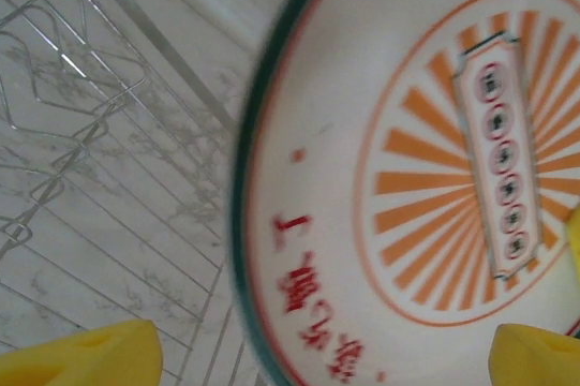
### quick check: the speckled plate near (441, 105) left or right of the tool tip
From what I can see, right.

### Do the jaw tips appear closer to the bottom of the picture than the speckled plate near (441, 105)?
Yes.

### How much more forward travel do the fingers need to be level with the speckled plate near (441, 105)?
Something like 0.050 meters.

